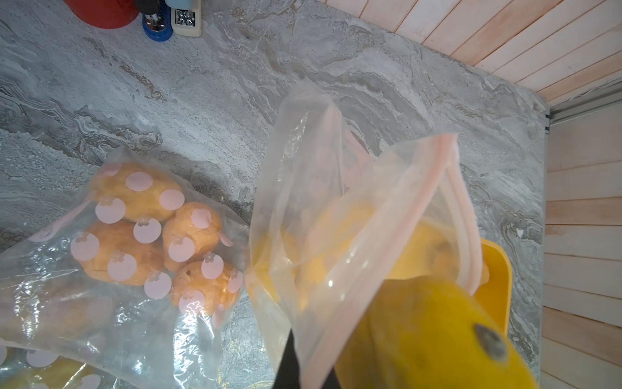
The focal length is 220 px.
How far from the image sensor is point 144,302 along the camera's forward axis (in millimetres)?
232

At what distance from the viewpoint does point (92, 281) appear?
0.751 feet

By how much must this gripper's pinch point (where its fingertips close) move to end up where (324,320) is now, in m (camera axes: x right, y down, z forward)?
(0.005, -0.020, -0.036)

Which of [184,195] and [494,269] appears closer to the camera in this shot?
[184,195]

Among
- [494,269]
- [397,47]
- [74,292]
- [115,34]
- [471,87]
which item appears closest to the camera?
[74,292]

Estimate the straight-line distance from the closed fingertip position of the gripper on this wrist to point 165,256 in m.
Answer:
0.204

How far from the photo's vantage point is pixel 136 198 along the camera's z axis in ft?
0.766

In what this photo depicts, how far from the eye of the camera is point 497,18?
0.372 metres

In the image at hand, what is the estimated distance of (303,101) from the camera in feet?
1.171

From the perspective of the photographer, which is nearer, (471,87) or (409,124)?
(409,124)

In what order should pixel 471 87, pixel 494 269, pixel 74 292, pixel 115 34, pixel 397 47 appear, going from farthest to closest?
1. pixel 471 87
2. pixel 397 47
3. pixel 494 269
4. pixel 115 34
5. pixel 74 292

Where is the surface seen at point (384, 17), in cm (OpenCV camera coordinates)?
(14.5, -30.8, 39.6)

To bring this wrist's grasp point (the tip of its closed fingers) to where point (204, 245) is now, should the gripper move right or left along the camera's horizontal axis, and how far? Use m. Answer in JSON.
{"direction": "left", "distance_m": 0.117}

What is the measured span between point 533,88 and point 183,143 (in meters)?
0.732

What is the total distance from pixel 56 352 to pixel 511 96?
2.735 ft

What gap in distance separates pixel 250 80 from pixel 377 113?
22.4cm

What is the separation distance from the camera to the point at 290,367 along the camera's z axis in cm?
6.6

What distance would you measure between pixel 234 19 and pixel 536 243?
0.720 meters

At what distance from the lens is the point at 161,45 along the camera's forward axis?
1.033 ft

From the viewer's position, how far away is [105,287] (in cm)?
22.7

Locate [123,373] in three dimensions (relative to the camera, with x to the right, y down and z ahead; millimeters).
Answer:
(-194, 174, 231)

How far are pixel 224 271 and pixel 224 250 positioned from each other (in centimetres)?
2.3

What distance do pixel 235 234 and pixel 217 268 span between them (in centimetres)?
5.1

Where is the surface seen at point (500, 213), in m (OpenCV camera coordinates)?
(0.404, 0.027, 0.450)

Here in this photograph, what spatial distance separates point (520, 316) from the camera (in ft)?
1.466

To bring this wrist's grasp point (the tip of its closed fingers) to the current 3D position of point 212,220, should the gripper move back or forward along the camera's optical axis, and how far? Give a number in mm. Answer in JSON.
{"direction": "forward", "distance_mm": 172}
